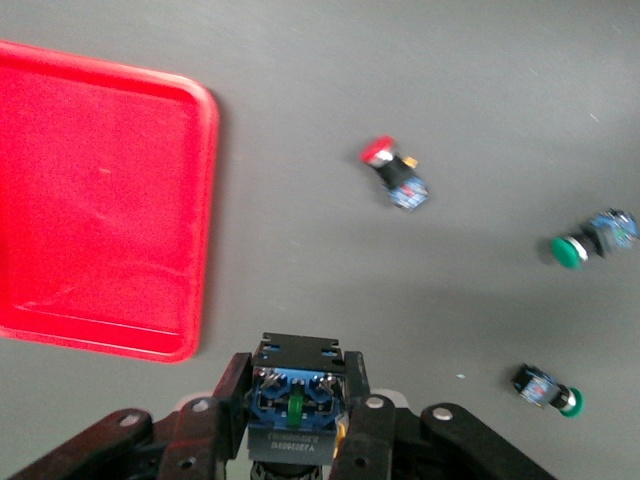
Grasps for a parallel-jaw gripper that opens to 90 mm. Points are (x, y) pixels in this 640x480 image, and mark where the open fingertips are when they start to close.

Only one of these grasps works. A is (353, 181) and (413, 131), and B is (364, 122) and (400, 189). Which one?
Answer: A

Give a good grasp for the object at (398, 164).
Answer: [[378, 133], [411, 208]]

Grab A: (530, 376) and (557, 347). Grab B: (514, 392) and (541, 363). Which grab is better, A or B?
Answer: B

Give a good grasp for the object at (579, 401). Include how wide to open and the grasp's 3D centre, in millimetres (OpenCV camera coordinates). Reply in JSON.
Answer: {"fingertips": [[528, 404], [560, 367]], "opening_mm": 66, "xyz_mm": [286, 183, 496]}

